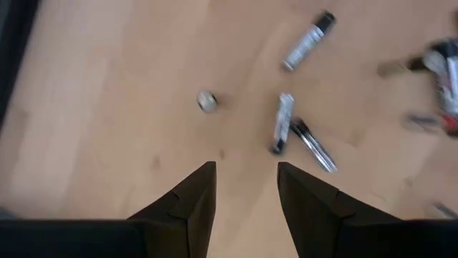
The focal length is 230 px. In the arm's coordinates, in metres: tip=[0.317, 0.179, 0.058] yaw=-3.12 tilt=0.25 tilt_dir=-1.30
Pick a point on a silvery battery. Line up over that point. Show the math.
Silvery battery: at (323, 24)
Going straight down, the gripper lands at: (250, 147)
Offset right in the picture ≈ 0.048 m
Offset up in the picture ≈ 0.083 m
Picture right, in the arm's axes = (cos(yaw), sin(yaw)) = (cos(-3.12), sin(-3.12)) = (-1.000, -0.022)
Picture up, in the arm's axes = (-sin(yaw), cos(yaw)) = (0.022, -1.000)
Move = offset right × picture right + offset up × picture up = 0.048 × (-1.000, -0.022) + 0.083 × (0.022, -1.000) = (-0.046, -0.084) m
Target = tip + move = (0.317, 0.179) + (-0.046, -0.084) = (0.271, 0.095) m
Distance to move = √((-0.046)² + (-0.084)²) = 0.096 m
Lined up already (within 0.02 m)? 0.096 ≥ 0.02, so no
